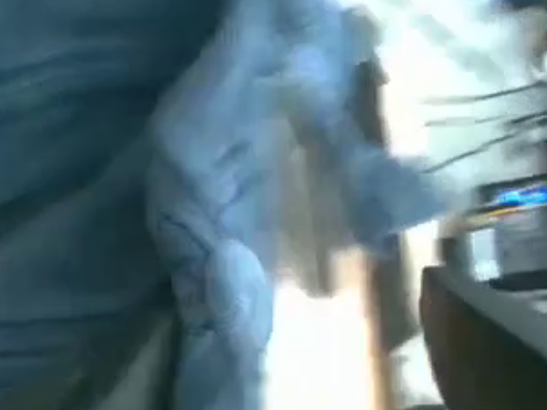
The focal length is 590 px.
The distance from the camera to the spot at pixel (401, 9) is 348cm.
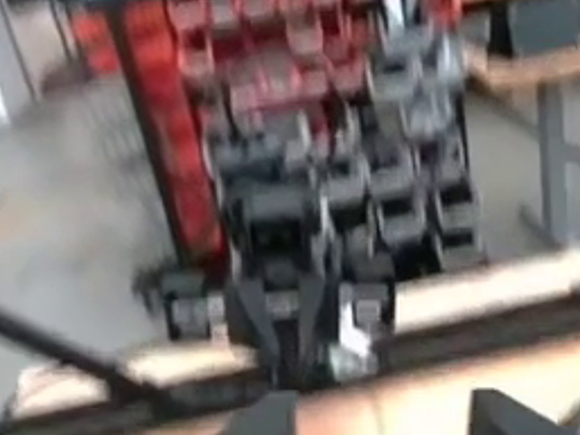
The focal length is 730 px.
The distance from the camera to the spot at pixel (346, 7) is 230cm.
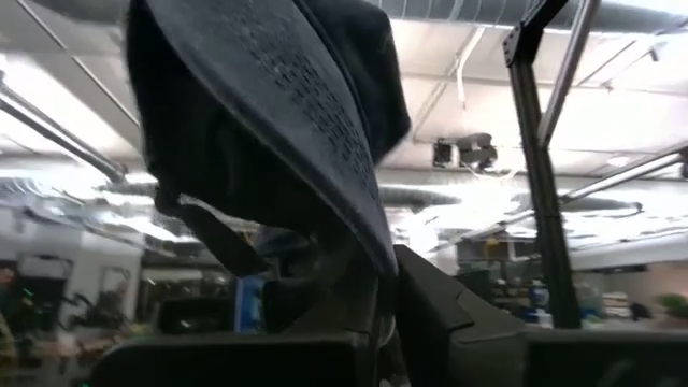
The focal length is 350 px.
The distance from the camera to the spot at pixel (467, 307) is 7cm.
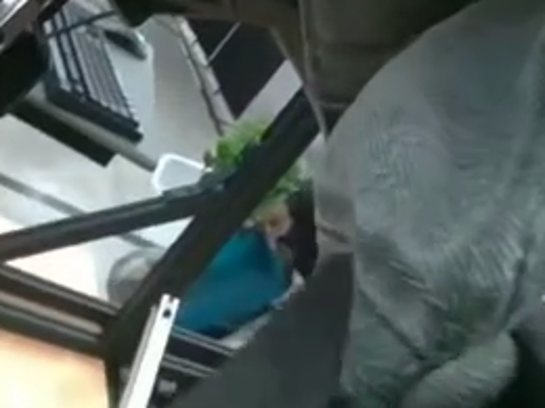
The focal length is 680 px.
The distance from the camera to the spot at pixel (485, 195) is 8cm.
